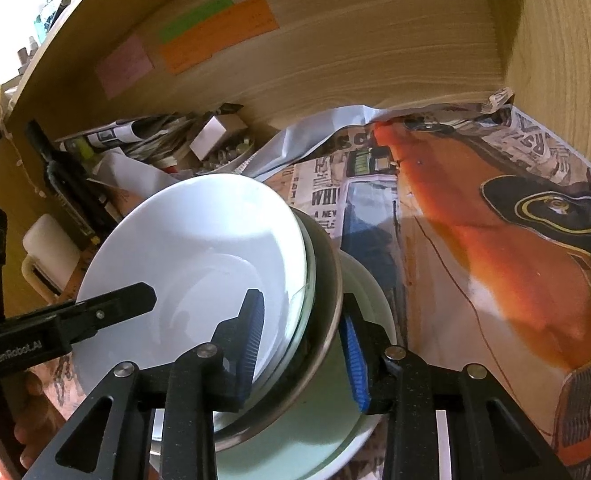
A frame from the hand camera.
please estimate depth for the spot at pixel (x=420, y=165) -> Roughly 28.8 cm.
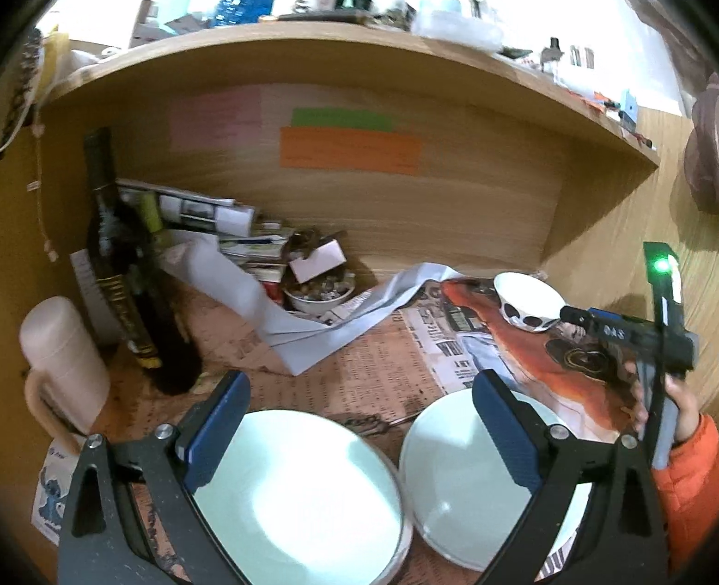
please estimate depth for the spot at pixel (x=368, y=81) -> Roughly 28.3 cm.
